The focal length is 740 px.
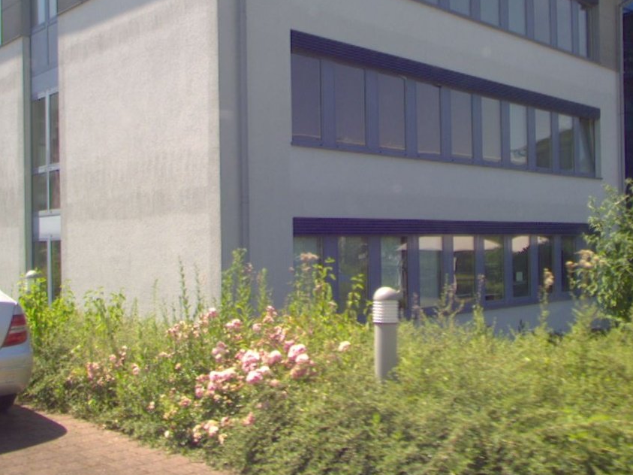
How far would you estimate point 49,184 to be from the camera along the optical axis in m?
17.5

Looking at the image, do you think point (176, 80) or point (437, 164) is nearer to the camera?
point (176, 80)

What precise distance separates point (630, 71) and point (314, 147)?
640 inches

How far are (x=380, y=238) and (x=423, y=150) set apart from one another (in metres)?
2.45

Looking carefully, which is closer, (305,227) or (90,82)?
(305,227)

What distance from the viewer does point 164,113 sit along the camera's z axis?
13062mm

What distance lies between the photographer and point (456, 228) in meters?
16.5

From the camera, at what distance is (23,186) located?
17.4 meters

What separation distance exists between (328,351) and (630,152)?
75.1 ft

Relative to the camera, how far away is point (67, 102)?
15704 mm

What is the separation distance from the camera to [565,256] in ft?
75.8

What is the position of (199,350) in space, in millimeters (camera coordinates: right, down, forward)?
(-947, 876, 5915)

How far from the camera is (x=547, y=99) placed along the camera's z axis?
767 inches

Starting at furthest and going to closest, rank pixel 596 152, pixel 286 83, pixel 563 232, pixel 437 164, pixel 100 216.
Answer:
pixel 596 152
pixel 563 232
pixel 437 164
pixel 100 216
pixel 286 83

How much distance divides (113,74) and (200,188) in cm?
367

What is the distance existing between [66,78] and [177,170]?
185 inches

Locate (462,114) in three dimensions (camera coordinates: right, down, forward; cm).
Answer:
(335, -273, 1721)

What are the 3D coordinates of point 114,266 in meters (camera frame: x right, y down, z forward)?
(-3.98, 0.55, 14.34)

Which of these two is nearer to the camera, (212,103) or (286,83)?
(212,103)

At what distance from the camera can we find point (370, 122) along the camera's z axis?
14.8m

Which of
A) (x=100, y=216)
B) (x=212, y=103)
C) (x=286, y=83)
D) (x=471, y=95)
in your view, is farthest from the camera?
(x=471, y=95)

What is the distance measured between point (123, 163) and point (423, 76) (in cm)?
646

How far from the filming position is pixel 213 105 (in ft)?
39.4
